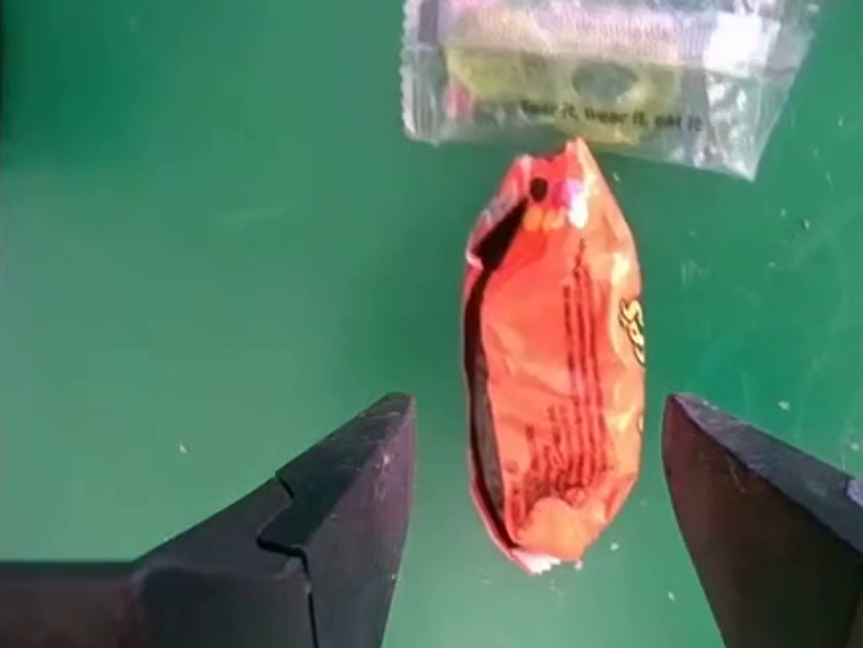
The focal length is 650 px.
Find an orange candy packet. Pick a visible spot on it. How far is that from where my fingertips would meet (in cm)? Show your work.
Where the fingertips would meet: at (554, 431), depth ≈ 10.9 cm
Orange candy packet: at (557, 341), depth ≈ 12.1 cm
Forward = object depth − fingertip depth = 12.1 − 10.9 = 1.2 cm
Right of the fingertips ≈ 0.2 cm
Down from the fingertips ≈ -1.5 cm
Straight-line distance = √(forward² + right² + down²) = √(1.2² + 0.2² + (-1.5)²) = 1.9 cm
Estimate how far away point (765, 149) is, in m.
0.128
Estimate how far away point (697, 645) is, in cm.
14.0
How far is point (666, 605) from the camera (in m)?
0.140
